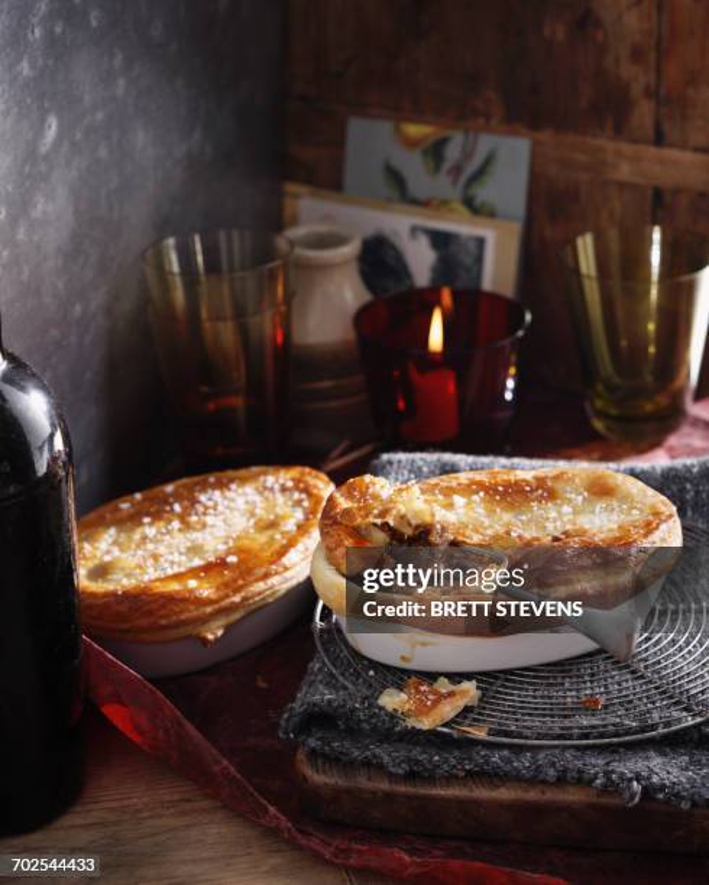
Side to side, the width of the amber drinking glass at column 224, row 340 is about 7 centimeters.
In real life, the white ceramic jug is about 14 centimeters long.
The red glass candle holder has a width of 10 centimeters.
Comparing the amber drinking glass at column 224, row 340 with the second pie in dish at column 498, row 527 by longest dimension, the larger is the second pie in dish.
Measured from the camera, the farther of the white ceramic pie dish at column 504, row 648 and the amber drinking glass at column 224, row 340 is the amber drinking glass.
